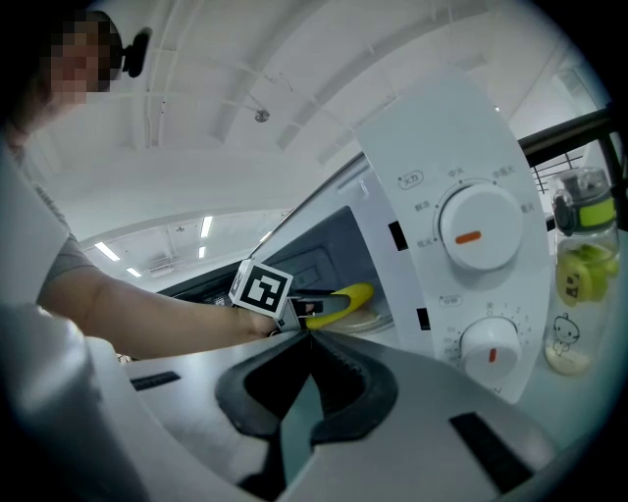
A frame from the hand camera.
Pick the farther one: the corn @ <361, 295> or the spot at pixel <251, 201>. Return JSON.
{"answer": "spot at pixel <251, 201>"}
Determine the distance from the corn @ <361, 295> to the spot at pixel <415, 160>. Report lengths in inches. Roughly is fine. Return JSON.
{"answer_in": 10}
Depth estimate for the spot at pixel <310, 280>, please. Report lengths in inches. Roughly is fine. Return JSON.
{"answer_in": 18}
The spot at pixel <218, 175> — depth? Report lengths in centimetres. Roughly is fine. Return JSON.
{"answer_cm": 199}
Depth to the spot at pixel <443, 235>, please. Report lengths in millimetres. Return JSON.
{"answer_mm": 63}
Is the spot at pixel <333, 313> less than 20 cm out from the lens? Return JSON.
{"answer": false}
